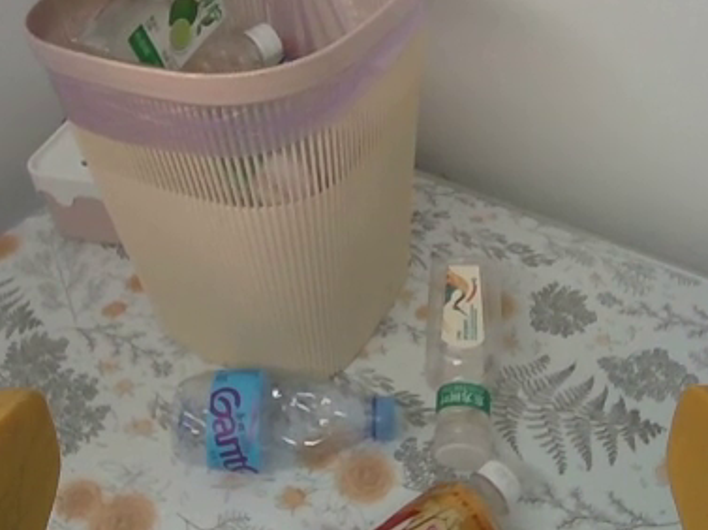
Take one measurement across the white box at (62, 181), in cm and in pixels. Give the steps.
True size ≈ 11.0 cm
Opposite edges: (46, 141), (87, 240)
Apparent size = √((87 − 46)² + (240 − 141)²) = 107 px
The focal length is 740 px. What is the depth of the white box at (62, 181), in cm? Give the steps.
Distance from the camera = focal length × true size ÷ apparent size = 740 × 11.0 ÷ 107 = 76.1 cm
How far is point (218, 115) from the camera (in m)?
0.42
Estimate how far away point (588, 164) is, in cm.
75.0
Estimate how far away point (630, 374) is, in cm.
58.6
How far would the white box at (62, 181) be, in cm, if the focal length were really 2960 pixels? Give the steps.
Distance from the camera = focal length × true size ÷ apparent size = 2960 × 11.0 ÷ 107 = 304.3 cm
